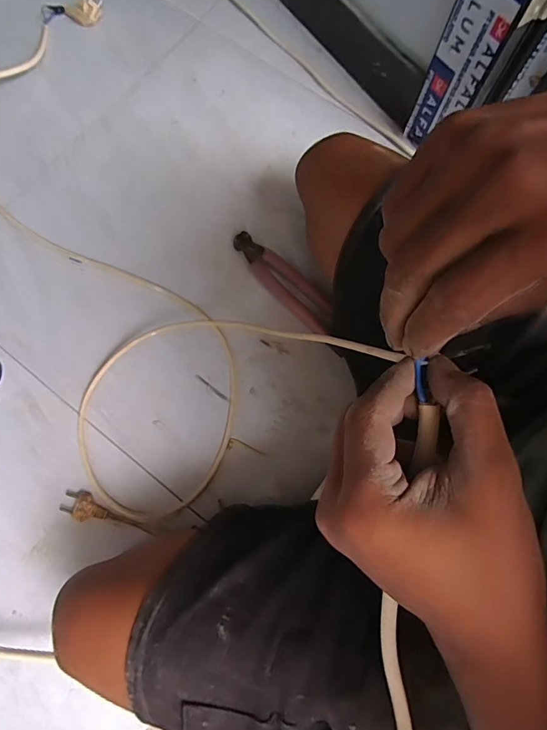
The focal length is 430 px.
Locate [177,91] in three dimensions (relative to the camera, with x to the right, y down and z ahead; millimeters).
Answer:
(-156, -443, 687)

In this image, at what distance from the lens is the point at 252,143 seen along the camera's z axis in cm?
66.0

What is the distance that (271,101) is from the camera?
680 mm

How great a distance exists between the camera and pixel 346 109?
2.225ft

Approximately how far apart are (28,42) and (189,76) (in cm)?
29.7

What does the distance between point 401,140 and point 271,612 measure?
65.7 cm

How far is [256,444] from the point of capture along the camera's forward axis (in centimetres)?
55.8

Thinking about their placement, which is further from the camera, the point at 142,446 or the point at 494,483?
the point at 142,446

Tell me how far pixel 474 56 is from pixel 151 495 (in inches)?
25.44

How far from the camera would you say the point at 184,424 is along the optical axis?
560 mm

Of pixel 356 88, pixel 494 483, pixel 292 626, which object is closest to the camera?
pixel 494 483

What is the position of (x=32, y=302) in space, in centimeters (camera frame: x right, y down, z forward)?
(-33.7, -8.8, 59.1)

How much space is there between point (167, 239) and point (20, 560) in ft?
1.528

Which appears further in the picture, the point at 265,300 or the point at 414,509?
the point at 265,300

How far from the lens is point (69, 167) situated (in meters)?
0.653

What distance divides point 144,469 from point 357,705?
13.27 inches

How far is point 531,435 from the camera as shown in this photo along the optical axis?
0.348 meters

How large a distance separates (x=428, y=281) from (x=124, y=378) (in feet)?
1.553

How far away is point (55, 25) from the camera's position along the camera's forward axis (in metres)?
0.712

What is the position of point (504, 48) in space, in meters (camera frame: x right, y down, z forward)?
(0.255, -0.352, 0.481)

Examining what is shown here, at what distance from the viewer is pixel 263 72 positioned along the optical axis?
0.690m

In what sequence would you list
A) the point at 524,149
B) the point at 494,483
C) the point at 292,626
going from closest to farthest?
the point at 524,149 < the point at 494,483 < the point at 292,626
